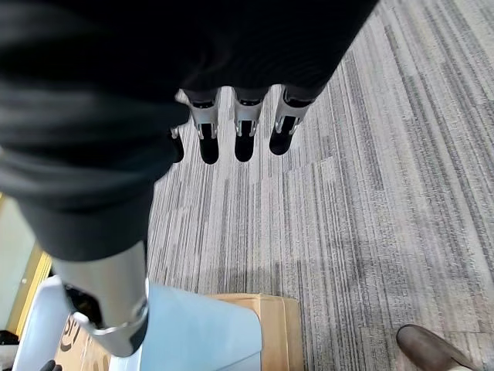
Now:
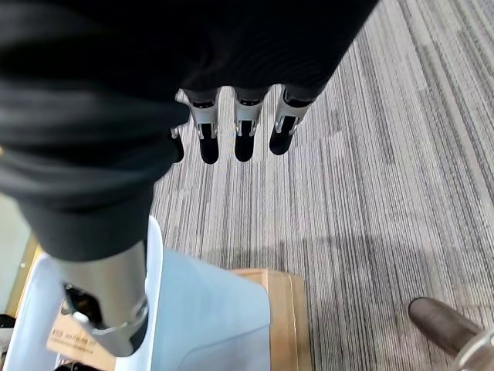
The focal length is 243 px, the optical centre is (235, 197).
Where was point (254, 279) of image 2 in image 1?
[245, 305]
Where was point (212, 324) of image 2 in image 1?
[204, 354]
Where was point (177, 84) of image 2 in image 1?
on the gripper
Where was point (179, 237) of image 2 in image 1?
[178, 255]
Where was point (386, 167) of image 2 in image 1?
[375, 193]
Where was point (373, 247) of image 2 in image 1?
[363, 271]
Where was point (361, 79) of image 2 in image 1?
[351, 107]
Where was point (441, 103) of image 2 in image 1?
[427, 133]
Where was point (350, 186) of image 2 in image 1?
[341, 210]
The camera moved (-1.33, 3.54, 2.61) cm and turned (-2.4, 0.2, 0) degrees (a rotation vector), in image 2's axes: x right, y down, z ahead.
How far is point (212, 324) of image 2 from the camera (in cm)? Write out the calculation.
Match in image 1: (204, 354)
Lens distortion: small
Without the rotation = (204, 354) rotated by (2.4, -0.2, 0) degrees = (204, 340)
Shift in y = 340 - 324 = 16 px
Pixels from centre = 340 - 197 = 143 px
Depth = (focal length · move down - pixels from centre · move ahead) / shift = (243 · 3.54 - 143 · 2.61) / 16 = (860.22 - 373.23) / 16 = 486.99 / 16 = 30.4 cm
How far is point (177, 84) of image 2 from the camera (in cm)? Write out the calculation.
Match in image 1: it moves with the camera, so can't triangulate
Depth by eye ≈ 6.7 cm
